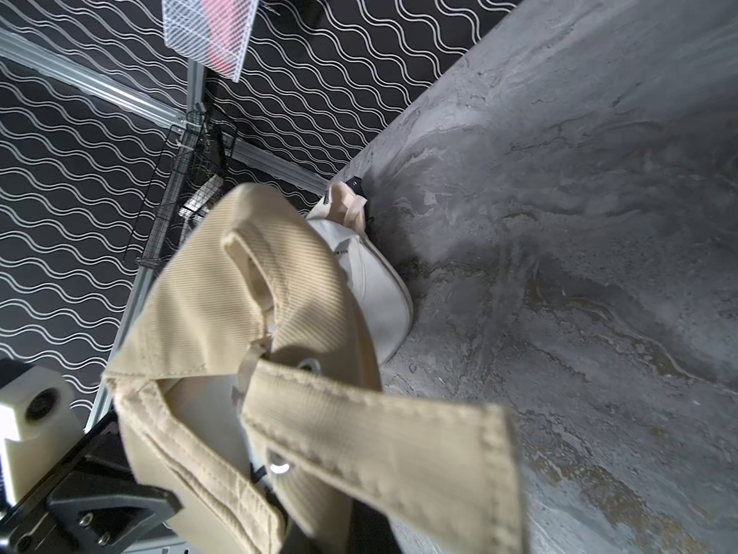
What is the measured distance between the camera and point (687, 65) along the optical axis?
25.6cm

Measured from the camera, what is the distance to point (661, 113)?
262 millimetres

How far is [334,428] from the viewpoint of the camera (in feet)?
0.245

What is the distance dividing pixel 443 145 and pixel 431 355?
0.298 meters

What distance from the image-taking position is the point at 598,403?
24.8 centimetres

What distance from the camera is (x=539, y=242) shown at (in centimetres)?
31.9

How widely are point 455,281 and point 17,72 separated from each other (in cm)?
100.5

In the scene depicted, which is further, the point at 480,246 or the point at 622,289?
the point at 480,246

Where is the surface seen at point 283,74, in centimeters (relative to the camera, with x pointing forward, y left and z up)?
(62.4, 17.9, 39.4)

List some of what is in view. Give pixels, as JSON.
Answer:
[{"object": "strap", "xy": [367, 416]}]

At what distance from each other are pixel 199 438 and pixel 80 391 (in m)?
0.684

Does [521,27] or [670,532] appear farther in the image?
[521,27]

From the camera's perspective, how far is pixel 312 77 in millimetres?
620

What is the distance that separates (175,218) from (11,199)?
0.305m

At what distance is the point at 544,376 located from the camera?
284mm

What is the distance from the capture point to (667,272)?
0.235 meters

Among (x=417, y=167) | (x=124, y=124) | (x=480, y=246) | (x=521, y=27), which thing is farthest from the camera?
(x=124, y=124)

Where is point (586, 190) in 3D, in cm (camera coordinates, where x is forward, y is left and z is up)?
(29.4, -19.3, 7.3)
